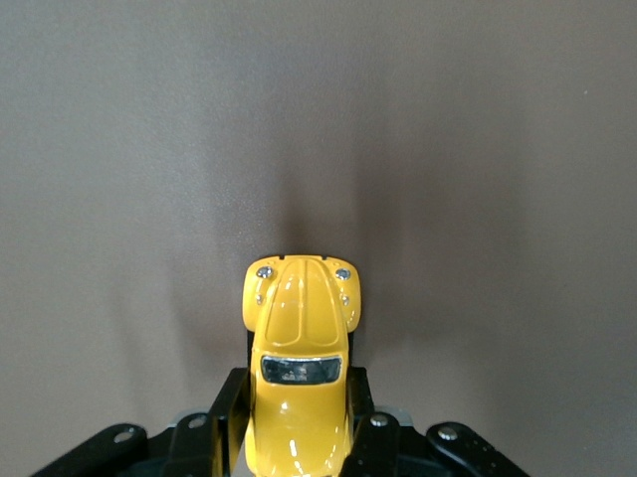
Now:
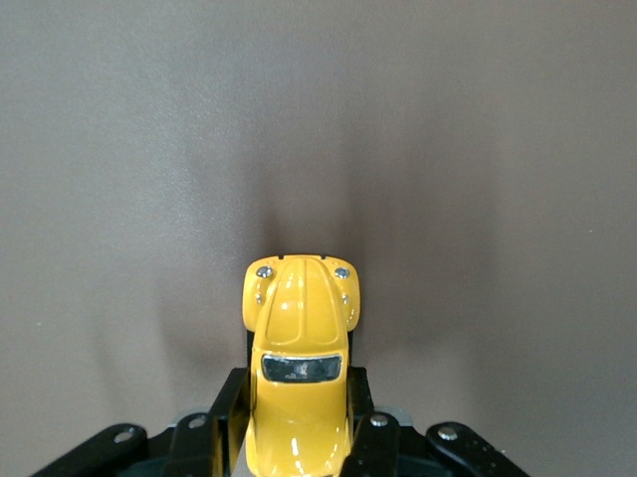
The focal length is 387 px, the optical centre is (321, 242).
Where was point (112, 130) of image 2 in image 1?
[155, 393]
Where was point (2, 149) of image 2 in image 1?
[63, 411]
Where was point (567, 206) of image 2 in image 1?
[565, 436]
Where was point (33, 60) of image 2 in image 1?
[89, 342]
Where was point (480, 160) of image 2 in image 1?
[482, 403]
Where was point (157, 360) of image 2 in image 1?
out of view
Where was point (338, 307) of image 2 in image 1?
moved
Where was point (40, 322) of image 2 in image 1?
out of view
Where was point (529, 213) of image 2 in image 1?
[527, 443]
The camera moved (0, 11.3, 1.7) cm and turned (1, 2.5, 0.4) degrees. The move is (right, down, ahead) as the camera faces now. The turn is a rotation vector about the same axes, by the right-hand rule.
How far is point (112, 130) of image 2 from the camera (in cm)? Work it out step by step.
Match in image 1: (155, 393)
Lens distortion: small
Corrected for the turn = (155, 393) rotated by (-1, -2.5, -0.4) degrees = (134, 405)
Disparity in y = 405 - 130 = 275 px
Pixels from centre = 405 - 242 = 163 px
Depth = (focal length * move down - pixels from centre * move ahead) / disparity = (387 * 11.3 - 163 * 1.7) / 275 = (4373.1 - 277.1) / 275 = 4096 / 275 = 14.9 cm
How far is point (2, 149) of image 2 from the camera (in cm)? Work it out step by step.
Match in image 1: (63, 411)
Lens distortion: small
Corrected for the turn = (63, 411) rotated by (-1, -2.5, -0.4) degrees = (37, 426)
Disparity in y = 426 - 149 = 277 px
Pixels from centre = 426 - 242 = 184 px
Depth = (focal length * move down - pixels from centre * move ahead) / disparity = (387 * 11.3 - 184 * 1.7) / 277 = (4373.1 - 312.8) / 277 = 4060.3 / 277 = 14.7 cm
